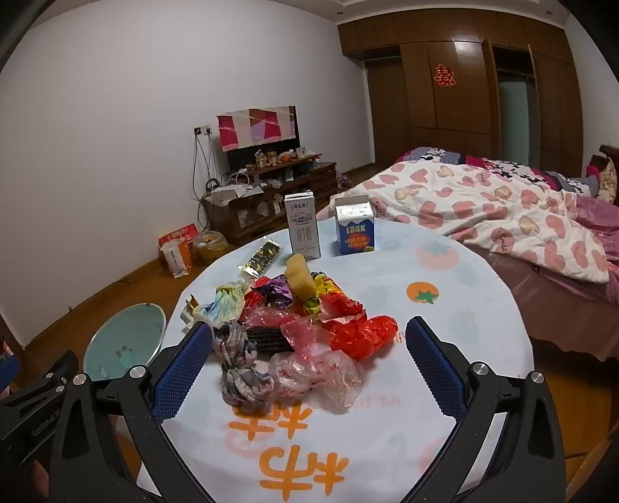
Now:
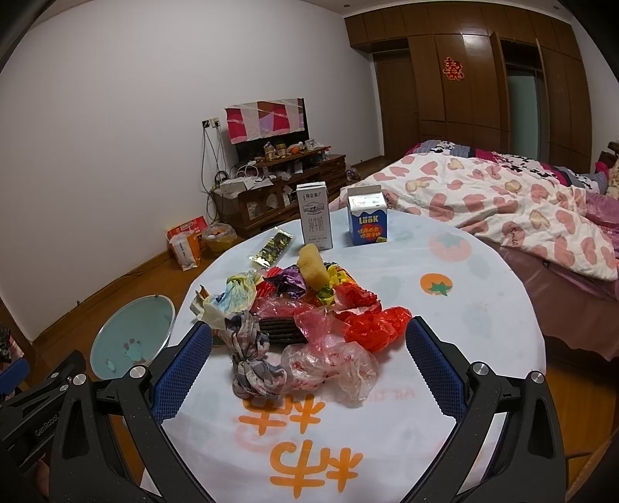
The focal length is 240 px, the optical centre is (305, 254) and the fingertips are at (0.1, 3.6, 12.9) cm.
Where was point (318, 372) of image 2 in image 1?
[305, 379]
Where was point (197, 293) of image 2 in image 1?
[187, 302]
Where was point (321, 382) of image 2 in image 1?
[308, 389]
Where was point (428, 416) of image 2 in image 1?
[415, 422]
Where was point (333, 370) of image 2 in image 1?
[319, 378]
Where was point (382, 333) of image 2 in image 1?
[367, 341]
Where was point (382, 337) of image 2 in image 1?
[367, 346]
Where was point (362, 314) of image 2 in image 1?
[348, 323]
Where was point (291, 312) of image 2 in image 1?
[278, 322]
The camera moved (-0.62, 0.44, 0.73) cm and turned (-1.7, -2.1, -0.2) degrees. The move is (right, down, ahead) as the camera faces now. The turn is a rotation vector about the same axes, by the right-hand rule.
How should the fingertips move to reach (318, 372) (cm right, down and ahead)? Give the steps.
Same point in image 1: (305, 379)
Lens distortion: too large to triangulate
Depth ≈ 22.2 cm
Right of the camera ≈ 1.3 cm
Down from the camera ≈ 12.0 cm
Offset = (right, down, depth) - fingertips = (1.3, 12.0, 22.2) - (0.1, 3.6, 12.9) = (1.2, 8.4, 9.3) cm
Between the fingers? no
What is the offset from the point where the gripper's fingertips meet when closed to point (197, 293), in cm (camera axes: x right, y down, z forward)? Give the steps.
Same point in image 1: (187, 302)
Lens distortion: too large to triangulate
Depth ≈ 32.3 cm
Right of the camera ≈ -15.9 cm
Down from the camera ≈ 5.8 cm
Offset = (right, down, depth) - fingertips = (-15.9, 5.8, 32.3) - (0.1, 3.6, 12.9) = (-16.0, 2.2, 19.4) cm
Between the fingers? no
